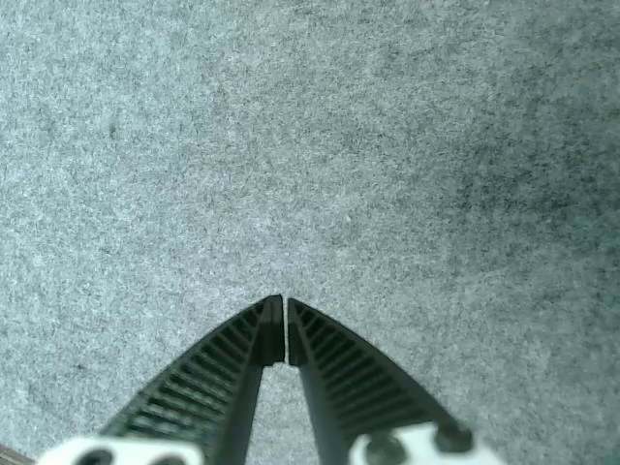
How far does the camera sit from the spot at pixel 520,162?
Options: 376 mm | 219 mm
219 mm
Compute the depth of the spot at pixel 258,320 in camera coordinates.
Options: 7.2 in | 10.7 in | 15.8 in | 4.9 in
4.9 in
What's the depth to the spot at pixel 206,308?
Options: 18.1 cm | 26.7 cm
26.7 cm
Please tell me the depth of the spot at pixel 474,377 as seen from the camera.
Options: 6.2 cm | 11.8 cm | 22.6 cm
22.6 cm
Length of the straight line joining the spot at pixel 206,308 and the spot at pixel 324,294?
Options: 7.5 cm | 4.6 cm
7.5 cm
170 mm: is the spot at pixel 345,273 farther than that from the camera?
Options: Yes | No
Yes
